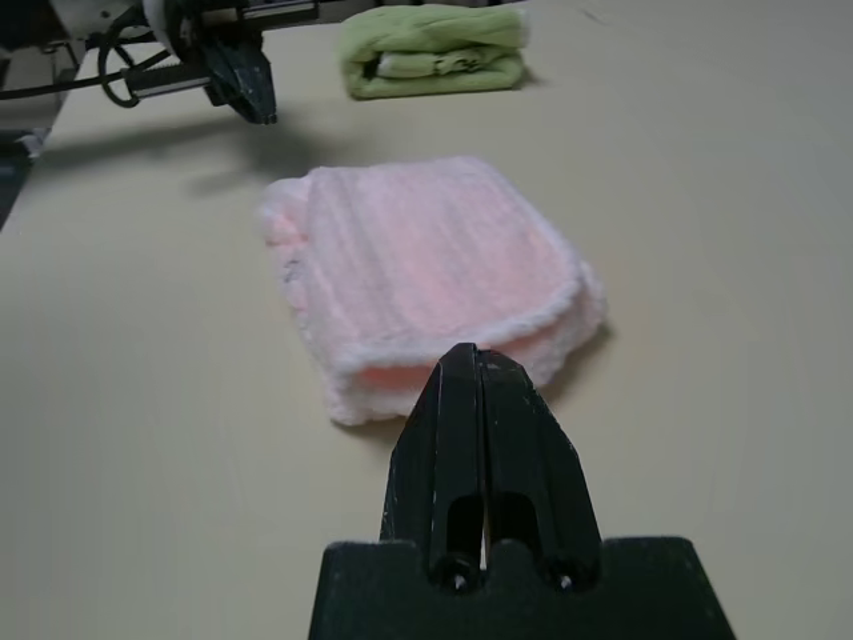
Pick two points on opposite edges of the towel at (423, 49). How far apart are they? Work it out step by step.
Actual size ≈ 16.2 cm
Edges: (340, 54), (522, 45)
Size in pixels = √((522 - 340)² + (54 - 45)²) = 182 px
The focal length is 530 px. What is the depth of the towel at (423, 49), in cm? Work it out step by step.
Distance = focal length × actual size / size in pixels = 530 × 16.2 / 182 = 47.2 cm
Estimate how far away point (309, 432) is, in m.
0.209
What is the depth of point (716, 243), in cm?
30.0
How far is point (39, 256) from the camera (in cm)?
29.6
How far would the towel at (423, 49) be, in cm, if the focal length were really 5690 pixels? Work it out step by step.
Distance = focal length × actual size / size in pixels = 5690 × 16.2 / 182 = 506.5 cm
